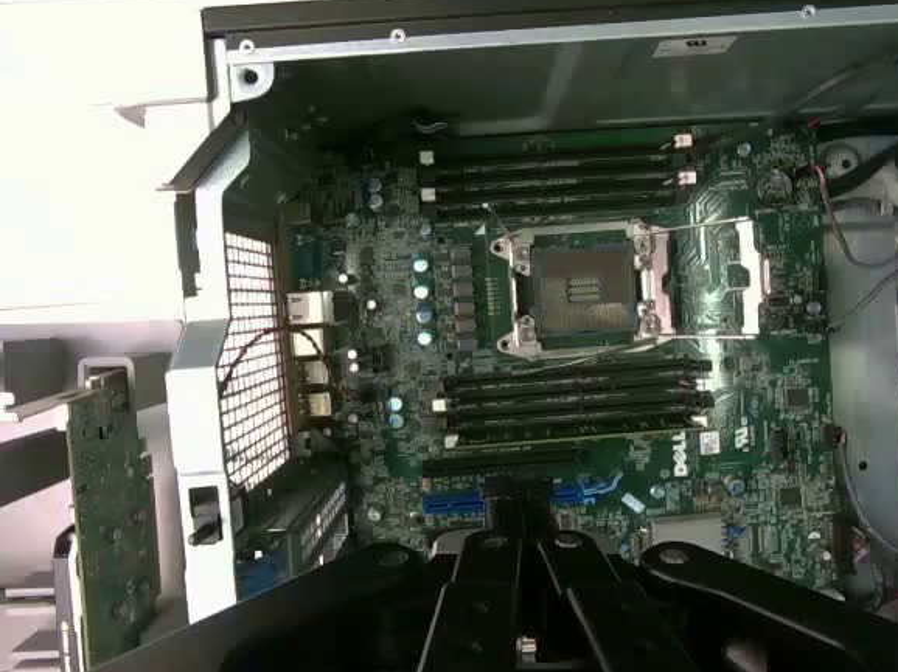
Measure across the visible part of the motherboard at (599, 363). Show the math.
Actual size ~ 30.3 cm
Endpoints: (298, 376), (826, 354)
Size in the image = sqrt((826 - 298)**2 + (376 - 354)**2) = 528 px
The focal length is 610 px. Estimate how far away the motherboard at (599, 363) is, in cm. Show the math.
Depth = focal length * actual size / size in the image = 610 * 30.3 / 528 = 35.0 cm
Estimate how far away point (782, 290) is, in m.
0.356
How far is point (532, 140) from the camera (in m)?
0.350
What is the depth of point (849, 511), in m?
0.360
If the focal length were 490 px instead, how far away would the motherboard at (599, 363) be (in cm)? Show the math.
Depth = focal length * actual size / size in the image = 490 * 30.3 / 528 = 28.1 cm
